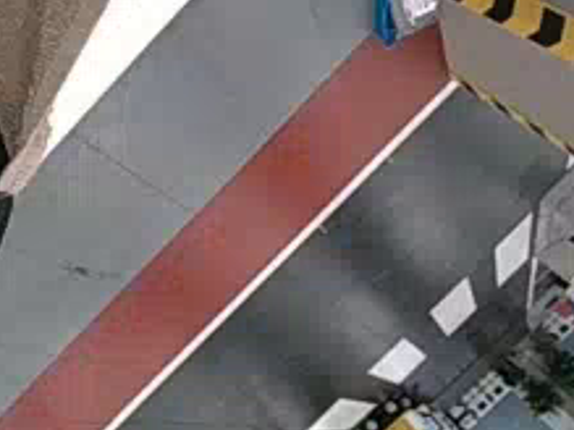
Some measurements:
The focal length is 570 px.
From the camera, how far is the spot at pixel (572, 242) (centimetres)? 761.4 cm from the camera.
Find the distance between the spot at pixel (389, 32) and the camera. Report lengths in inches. 86.4 in from the camera.
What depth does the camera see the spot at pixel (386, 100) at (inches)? Estimated at 107.7 in.
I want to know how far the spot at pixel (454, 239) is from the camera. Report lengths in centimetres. It's roughly 516.0 cm from the lens.
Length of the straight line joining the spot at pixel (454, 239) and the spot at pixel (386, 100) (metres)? Around 2.710 m.
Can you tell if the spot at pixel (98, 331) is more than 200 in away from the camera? no
